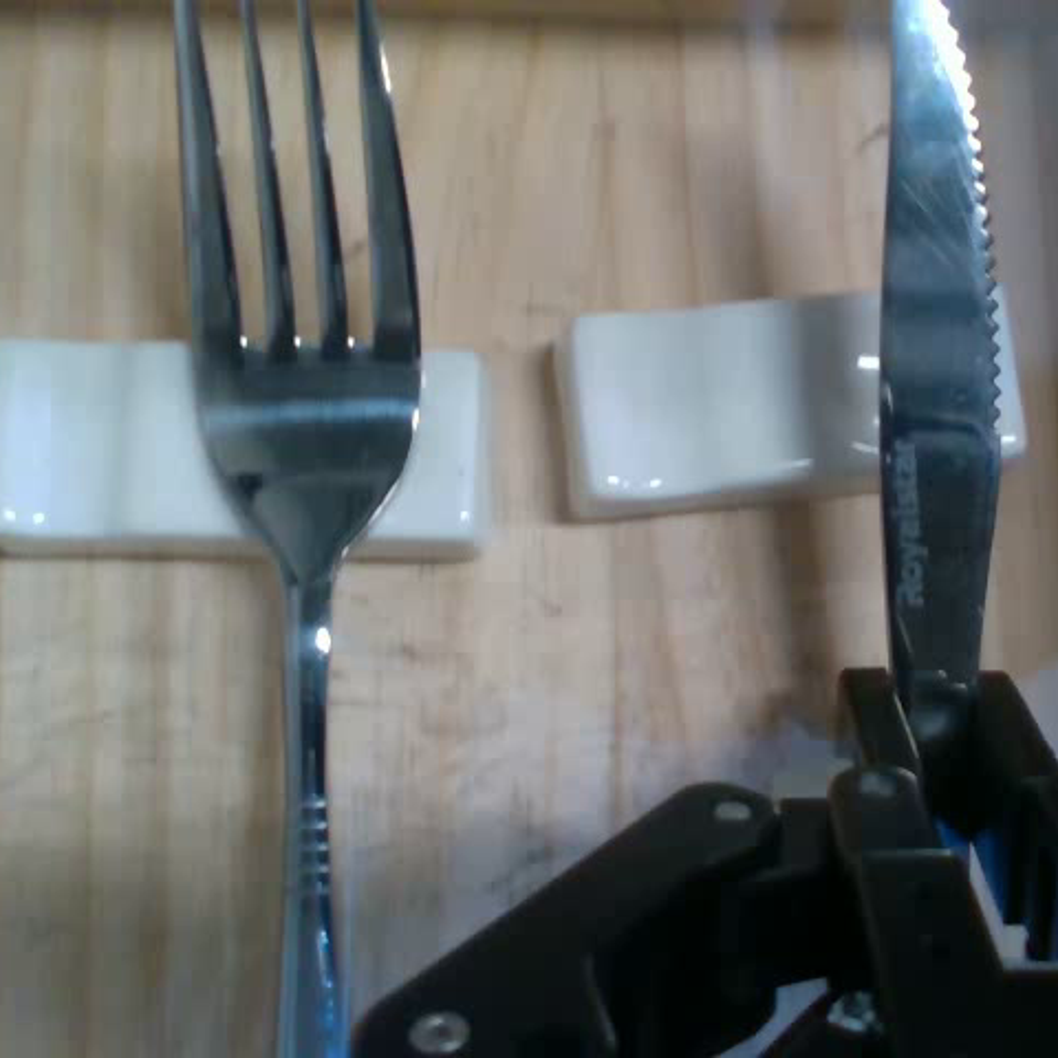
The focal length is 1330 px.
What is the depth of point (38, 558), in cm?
21.7
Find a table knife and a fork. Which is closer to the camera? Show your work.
Table knife: at (944, 441), depth ≈ 17.7 cm
Fork: at (303, 441), depth ≈ 20.3 cm
Compare the depths: 17.7 < 20.3
Closer to the camera: table knife
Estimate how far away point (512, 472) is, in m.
0.23
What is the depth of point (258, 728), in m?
0.22
